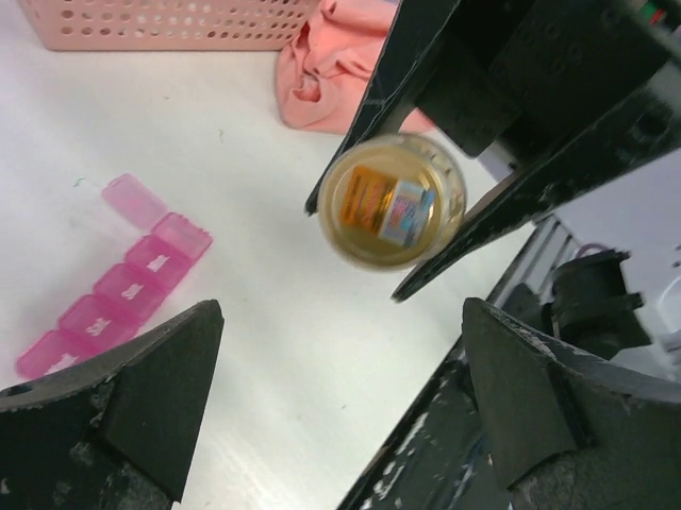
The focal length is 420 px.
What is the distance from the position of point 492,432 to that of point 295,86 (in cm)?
43.7

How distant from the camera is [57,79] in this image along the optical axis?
339mm

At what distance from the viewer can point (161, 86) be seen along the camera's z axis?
39.0 centimetres

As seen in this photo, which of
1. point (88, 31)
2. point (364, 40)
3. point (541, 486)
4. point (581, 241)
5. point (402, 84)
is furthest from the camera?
point (581, 241)

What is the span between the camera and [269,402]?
0.304 metres

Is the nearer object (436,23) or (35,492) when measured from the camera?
(35,492)

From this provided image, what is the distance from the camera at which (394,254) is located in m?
0.126

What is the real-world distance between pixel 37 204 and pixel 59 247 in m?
0.036

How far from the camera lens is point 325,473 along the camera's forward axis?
30.0 cm

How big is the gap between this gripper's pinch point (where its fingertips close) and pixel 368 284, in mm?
259

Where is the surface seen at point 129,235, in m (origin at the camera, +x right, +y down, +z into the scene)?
(-0.163, -0.014, 0.309)

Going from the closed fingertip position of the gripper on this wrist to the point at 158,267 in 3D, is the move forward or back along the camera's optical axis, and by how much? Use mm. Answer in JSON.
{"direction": "forward", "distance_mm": 136}

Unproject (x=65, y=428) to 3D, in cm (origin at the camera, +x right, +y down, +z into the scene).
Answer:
(-4.5, 2.8, 6.6)

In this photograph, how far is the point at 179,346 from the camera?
0.110 meters

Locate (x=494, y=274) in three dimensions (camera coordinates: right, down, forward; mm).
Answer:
(184, 26, 519)

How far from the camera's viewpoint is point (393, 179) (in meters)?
0.122

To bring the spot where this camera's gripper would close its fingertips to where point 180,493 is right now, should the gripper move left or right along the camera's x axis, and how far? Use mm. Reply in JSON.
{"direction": "left", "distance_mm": 43}

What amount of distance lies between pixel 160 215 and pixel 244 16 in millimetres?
250

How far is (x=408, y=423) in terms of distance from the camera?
355mm

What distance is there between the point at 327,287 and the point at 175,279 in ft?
0.449

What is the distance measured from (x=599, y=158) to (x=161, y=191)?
31.3cm

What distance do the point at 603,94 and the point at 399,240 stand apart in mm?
83

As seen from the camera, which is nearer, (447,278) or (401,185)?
(401,185)

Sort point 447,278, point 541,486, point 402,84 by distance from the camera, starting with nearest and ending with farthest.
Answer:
point 541,486, point 402,84, point 447,278

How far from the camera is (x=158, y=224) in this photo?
0.302 metres

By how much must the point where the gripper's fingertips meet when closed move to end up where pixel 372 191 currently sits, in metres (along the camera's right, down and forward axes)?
(0.010, -0.038, -0.027)

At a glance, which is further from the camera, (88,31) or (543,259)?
(543,259)
